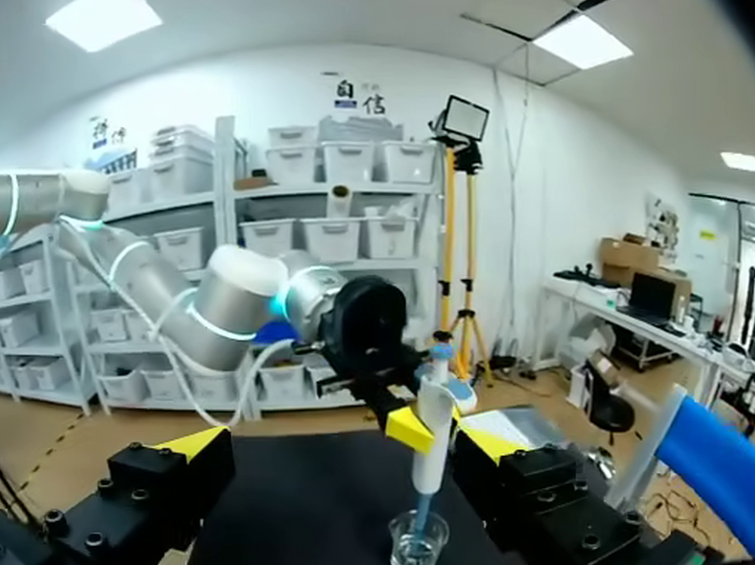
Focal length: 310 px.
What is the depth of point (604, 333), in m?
2.13
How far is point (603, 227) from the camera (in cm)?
228.3
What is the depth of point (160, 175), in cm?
138.1
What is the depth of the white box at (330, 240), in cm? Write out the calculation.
True size ≈ 26.0 cm
Opposite edges: (307, 240), (358, 240)
Size in the image = 358 - 307 = 51 px
Depth = focal length * true size / size in the image = 310 * 26.0 / 51 = 158.0 cm
